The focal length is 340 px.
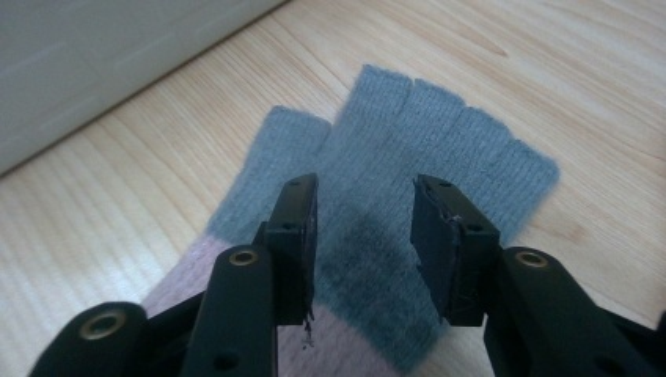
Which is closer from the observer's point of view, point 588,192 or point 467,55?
point 588,192

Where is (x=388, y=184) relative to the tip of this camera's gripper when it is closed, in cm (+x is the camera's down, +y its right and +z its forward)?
(-1.0, 1.0, 0.3)

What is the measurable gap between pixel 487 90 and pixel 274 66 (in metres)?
0.103

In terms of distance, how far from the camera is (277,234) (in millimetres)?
70

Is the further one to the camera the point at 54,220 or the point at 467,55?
the point at 467,55

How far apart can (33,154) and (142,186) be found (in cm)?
5.2

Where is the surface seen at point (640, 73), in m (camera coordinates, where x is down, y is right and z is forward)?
(-0.056, 0.147, 0.162)

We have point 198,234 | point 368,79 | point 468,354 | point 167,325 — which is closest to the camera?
point 167,325

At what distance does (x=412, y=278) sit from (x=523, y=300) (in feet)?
0.144

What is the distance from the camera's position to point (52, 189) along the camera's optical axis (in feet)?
0.468

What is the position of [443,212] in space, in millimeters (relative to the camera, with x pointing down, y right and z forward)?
(5, 26, 78)

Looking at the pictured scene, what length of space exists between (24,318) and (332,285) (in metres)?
0.114

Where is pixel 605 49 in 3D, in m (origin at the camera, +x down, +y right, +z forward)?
(-0.070, 0.137, 0.169)

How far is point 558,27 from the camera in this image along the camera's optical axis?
0.176 m

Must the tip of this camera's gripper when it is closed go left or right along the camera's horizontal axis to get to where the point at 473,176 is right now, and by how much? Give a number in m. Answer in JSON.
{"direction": "right", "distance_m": 0.038}

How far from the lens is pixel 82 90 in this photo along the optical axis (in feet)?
0.465

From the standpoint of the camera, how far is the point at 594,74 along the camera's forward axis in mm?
162

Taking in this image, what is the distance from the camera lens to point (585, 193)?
13.7 cm

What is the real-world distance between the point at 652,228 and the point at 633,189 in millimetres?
17

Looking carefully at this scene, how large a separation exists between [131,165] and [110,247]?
36 millimetres

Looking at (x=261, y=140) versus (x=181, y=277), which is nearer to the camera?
(x=181, y=277)

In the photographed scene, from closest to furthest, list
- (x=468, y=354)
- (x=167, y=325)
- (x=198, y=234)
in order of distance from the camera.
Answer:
(x=167, y=325) → (x=468, y=354) → (x=198, y=234)

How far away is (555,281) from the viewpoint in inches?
2.42

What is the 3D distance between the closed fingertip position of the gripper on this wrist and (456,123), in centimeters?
5.4

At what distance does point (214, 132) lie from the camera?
6.02 inches

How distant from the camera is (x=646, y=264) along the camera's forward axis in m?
0.124

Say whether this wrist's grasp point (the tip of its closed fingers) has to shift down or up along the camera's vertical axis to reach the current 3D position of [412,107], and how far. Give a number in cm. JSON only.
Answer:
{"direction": "up", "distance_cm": 4.1}
